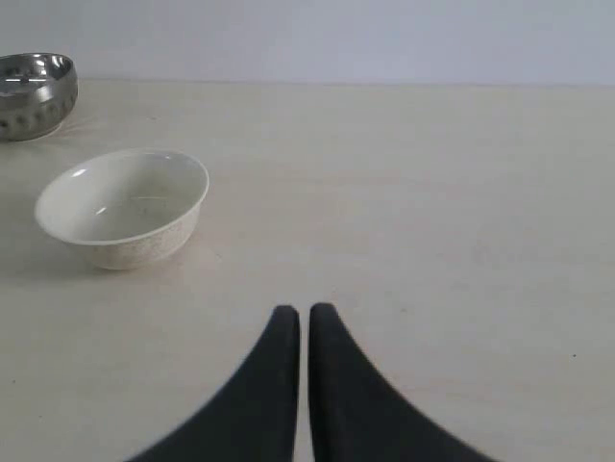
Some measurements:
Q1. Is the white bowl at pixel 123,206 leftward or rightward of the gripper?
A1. left

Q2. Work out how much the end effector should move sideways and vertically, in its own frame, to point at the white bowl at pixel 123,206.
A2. left by 16.2 cm and down by 7.5 cm

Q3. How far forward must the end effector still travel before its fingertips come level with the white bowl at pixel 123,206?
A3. about 30.8 cm

